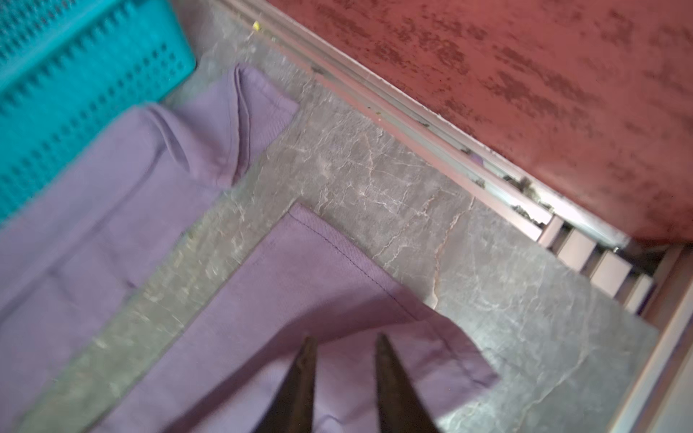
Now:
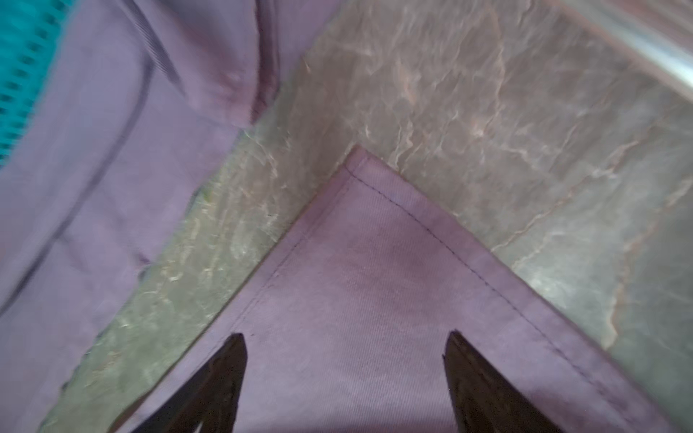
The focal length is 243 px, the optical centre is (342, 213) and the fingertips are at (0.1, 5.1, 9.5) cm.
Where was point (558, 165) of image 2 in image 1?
[401, 210]
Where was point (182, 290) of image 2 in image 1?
[161, 307]
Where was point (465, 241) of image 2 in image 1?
[356, 252]
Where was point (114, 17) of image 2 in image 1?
[143, 124]
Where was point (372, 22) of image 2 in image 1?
[305, 135]
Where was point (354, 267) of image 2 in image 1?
[293, 275]
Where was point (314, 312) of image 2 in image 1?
[265, 309]
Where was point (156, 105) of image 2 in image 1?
[160, 176]
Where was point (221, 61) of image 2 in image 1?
[215, 151]
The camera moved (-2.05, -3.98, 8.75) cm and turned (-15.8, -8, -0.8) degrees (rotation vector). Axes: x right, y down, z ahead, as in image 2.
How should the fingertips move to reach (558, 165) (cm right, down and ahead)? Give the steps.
Match in image 1: (401, 210)
Lens distortion: small
Corrected for the turn = (401, 210) rotated by (15.8, 8, 0.8) degrees = (443, 140)
Disparity in x = 443 - 558 = -115 px
Pixels from centre = 443 - 342 = 101 px
Depth = (focal length * move right - pixels from centre * move ahead) / disparity = (243 * (-2.05) - 101 * 8.75) / (-115) = (-498.15 - 883.75) / (-115) = -1381.9 / (-115) = 12.0 cm
Right of the camera ~ 10.7 cm
Down from the camera ~ -2.2 cm
From the fingertips = (right, down, depth) - fingertips = (10.7, -2.2, 12.0) - (0.1, 5.1, 9.5) = (10.6, -7.3, 2.5) cm
Would the fingertips close on that exact spot? no
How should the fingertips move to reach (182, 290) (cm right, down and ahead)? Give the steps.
Match in image 1: (161, 307)
Lens distortion: small
Corrected for the turn = (161, 307) rotated by (15.8, 8, 0.8) degrees = (217, 229)
Disparity in y = 229 - 290 = -61 px
Pixels from centre = 229 - 213 = 16 px
Depth = (focal length * move down - pixels from centre * move ahead) / disparity = (243 * (-3.98) - 16 * 8.75) / (-61) = (-967.14 - 140) / (-61) = -1107.14 / (-61) = 18.1 cm
Right of the camera ~ -11.9 cm
Down from the camera ~ 5.4 cm
From the fingertips = (right, down, depth) - fingertips = (-11.9, 5.4, 18.1) - (0.1, 5.1, 9.5) = (-12.0, 0.3, 8.6) cm
Would the fingertips close on that exact spot? no
